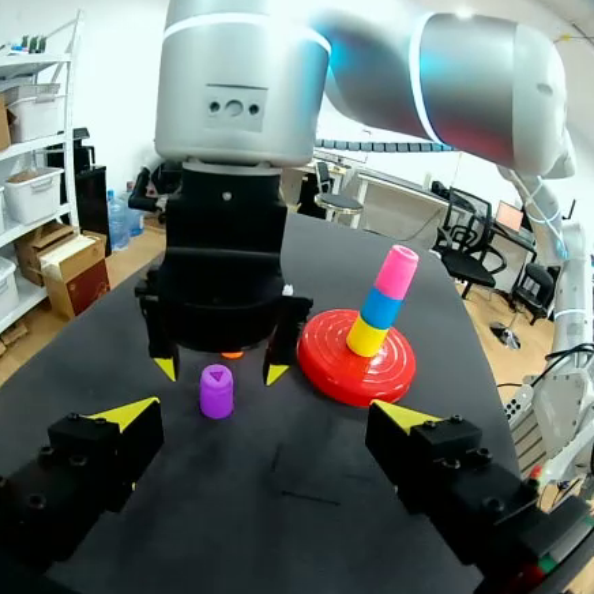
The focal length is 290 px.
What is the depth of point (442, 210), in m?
2.464
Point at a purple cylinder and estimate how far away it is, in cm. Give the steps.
Location: (217, 391)
Opposite edges: (199, 391), (235, 391)
Size in the image = 235 - 199 = 36 px
Actual size ≈ 3.9 cm
Depth = focal length * actual size / size in the image = 290 * 3.9 / 36 = 31.4 cm
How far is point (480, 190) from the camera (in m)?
2.319
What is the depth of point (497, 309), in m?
2.374
